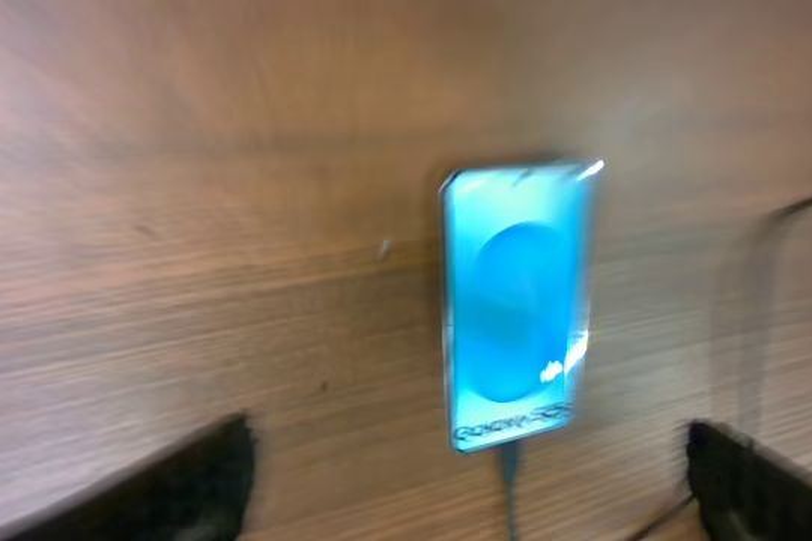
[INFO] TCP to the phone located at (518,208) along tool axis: 13.7 cm
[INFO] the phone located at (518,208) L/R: right
